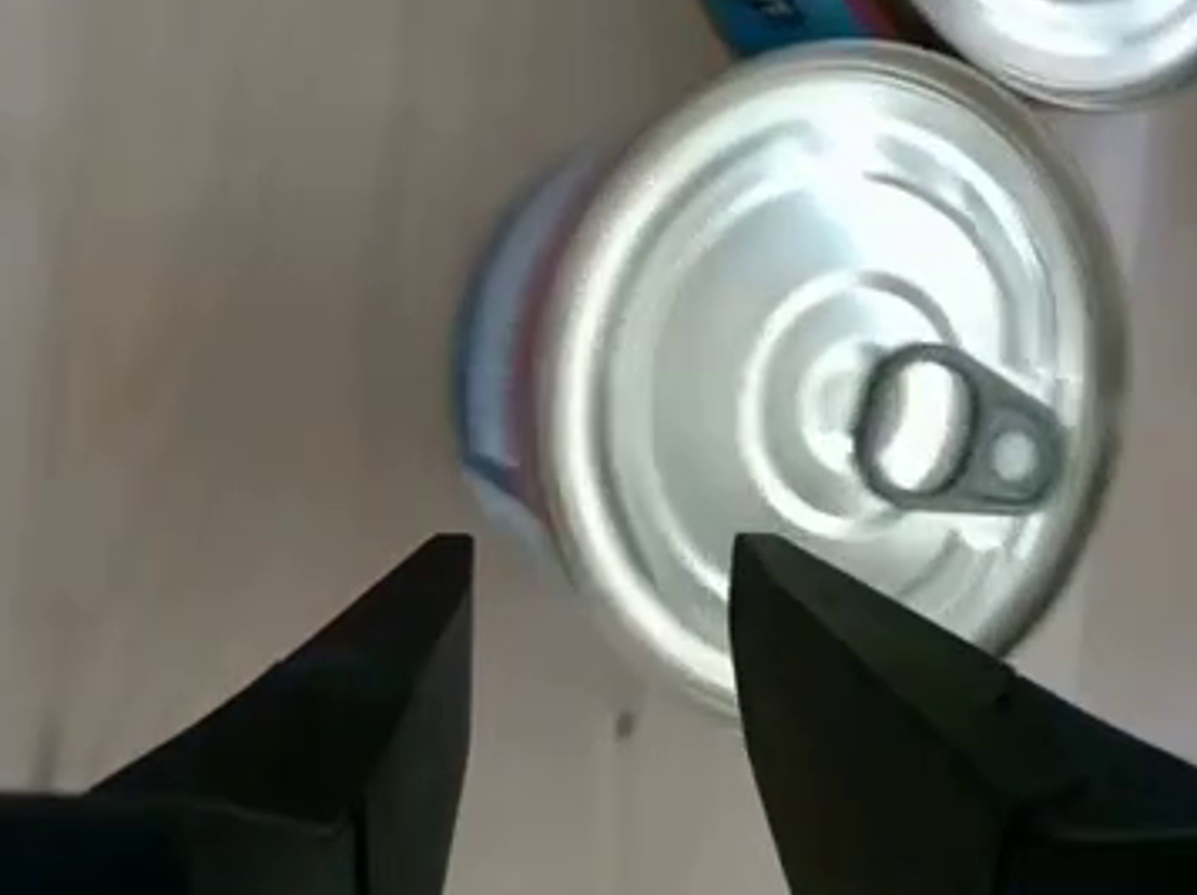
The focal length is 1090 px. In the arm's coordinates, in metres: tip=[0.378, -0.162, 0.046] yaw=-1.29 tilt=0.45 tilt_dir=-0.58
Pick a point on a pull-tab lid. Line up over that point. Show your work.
Pull-tab lid: pixel (843, 236)
Spot straight below the gripper: (531, 560)
Offset right in the picture: about 0.038 m
Offset up in the picture: about 0.037 m
Picture right, in the arm's axes = (cos(yaw), sin(yaw)) = (cos(-1.29), sin(-1.29)) = (0.277, -0.961)
Picture up, in the arm's axes = (-sin(yaw), cos(yaw)) = (0.961, 0.277)
Move = offset right * picture right + offset up * picture up = 0.038 * (0.277, -0.961) + 0.037 * (0.961, 0.277) = (0.046, -0.026) m
Goal = tip + move = (0.378, -0.162) + (0.046, -0.026) = (0.424, -0.188) m
Distance to move = sqrt(0.046^2 + (-0.026)^2) = 0.053 m
Already lined up (within 0.02 m)? 0.053 >= 0.02, so no
